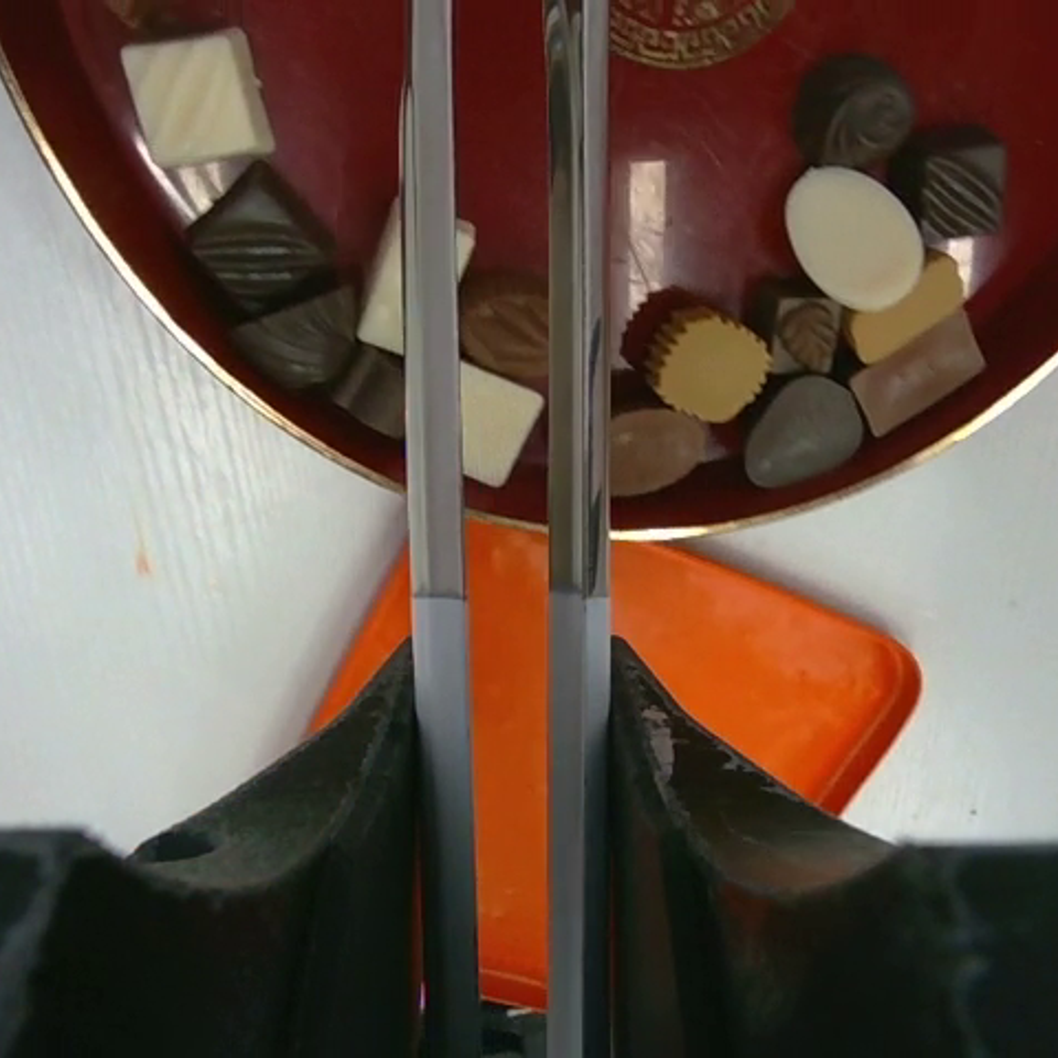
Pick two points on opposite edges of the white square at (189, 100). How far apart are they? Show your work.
True span ≈ 2.5 cm
Edge pixels: (138, 109), (258, 90)
Span in pixels = √((258 - 138)² + (109 - 90)²) = 121 px
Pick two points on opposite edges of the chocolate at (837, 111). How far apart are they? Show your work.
True span ≈ 2.8 cm
Edge pixels: (794, 111), (913, 111)
Span in pixels = 913 - 794 = 119 px
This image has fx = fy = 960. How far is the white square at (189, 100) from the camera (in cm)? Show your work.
Distance from the camera = focal length × true span / span in pixels = 960 × 2.5 / 121 = 19.8 cm
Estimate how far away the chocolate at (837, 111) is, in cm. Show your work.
Distance from the camera = focal length × true span / span in pixels = 960 × 2.8 / 119 = 22.6 cm
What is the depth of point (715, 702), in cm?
31.8
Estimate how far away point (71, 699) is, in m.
0.279
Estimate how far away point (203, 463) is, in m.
0.255
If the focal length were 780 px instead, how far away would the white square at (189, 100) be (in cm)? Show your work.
Distance from the camera = focal length × true span / span in pixels = 780 × 2.5 / 121 = 16.1 cm
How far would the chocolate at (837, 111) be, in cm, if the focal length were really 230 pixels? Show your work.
Distance from the camera = focal length × true span / span in pixels = 230 × 2.8 / 119 = 5.4 cm
